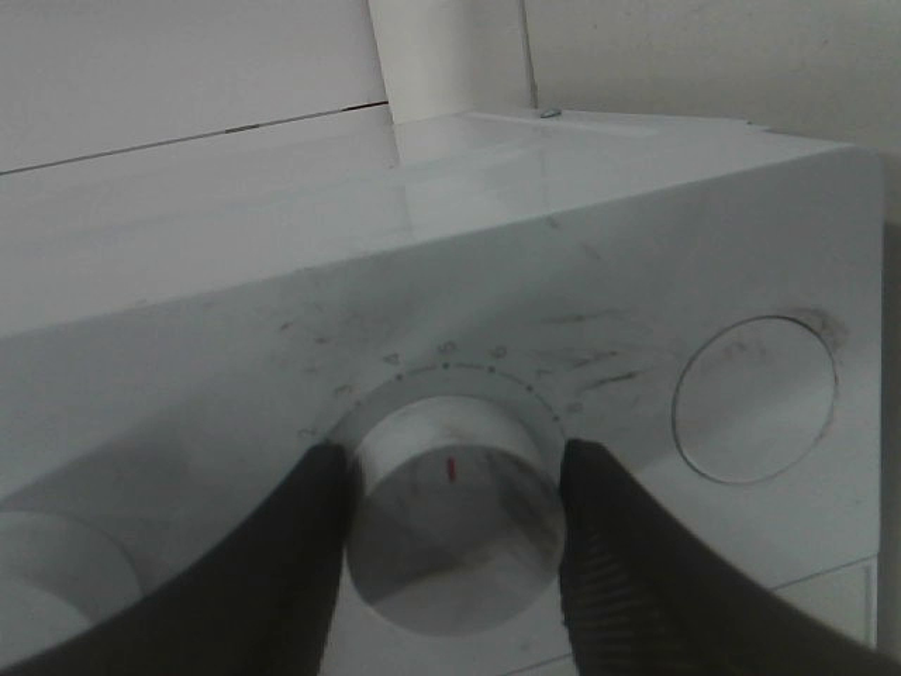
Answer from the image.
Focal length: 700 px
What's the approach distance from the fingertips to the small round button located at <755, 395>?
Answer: That'd be 2.0 centimetres.
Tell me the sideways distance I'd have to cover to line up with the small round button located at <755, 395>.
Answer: It comes to 6.0 centimetres to the right.
